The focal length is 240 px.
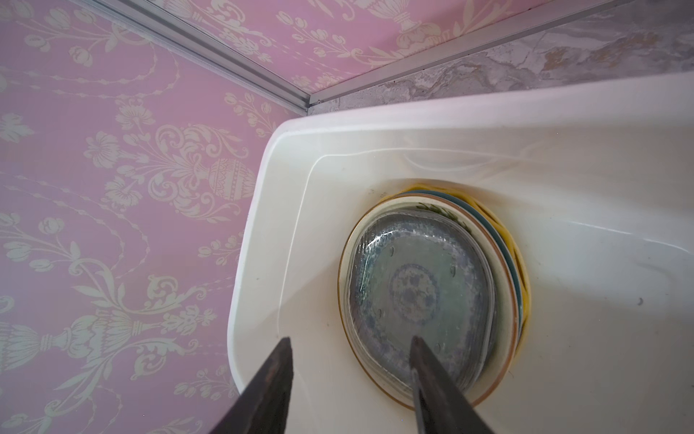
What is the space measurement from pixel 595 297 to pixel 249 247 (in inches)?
11.80

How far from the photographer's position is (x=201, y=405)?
52.4cm

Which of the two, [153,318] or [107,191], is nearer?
[107,191]

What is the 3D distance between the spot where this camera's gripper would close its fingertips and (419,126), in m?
0.100

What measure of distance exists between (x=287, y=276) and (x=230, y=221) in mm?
310

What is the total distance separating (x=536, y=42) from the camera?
244 millimetres

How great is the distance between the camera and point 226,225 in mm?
517

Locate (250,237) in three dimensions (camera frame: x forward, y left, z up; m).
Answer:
(0.246, 0.100, -0.025)

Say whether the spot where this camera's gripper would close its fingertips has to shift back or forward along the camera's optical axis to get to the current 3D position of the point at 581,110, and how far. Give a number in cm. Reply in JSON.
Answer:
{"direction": "back", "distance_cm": 1.7}

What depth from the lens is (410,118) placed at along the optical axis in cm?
12.4

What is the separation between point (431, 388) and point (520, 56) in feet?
1.022

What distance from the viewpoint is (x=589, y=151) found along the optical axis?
8.7 cm

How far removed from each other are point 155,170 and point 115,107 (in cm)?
10.0

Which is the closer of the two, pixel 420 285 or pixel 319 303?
pixel 420 285

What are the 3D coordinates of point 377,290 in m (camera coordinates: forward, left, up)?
(0.273, -0.032, -0.083)

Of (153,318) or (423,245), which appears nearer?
(423,245)

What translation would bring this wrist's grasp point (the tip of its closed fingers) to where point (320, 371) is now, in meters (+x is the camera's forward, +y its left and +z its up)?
(0.151, 0.028, -0.100)

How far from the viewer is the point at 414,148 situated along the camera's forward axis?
155 mm

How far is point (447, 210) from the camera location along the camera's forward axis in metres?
0.215

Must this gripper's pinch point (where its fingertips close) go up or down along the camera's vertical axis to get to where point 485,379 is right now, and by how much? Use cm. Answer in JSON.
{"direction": "down", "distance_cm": 6.8}

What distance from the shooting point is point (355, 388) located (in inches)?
9.36

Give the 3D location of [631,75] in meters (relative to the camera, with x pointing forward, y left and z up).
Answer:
(0.194, -0.226, 0.102)

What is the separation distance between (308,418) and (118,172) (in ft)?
1.475

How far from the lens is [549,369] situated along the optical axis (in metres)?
0.203

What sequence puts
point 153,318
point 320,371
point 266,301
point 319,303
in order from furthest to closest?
point 153,318 > point 319,303 > point 266,301 > point 320,371

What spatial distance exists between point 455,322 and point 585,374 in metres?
0.097

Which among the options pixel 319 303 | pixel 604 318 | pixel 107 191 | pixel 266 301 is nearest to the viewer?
pixel 604 318
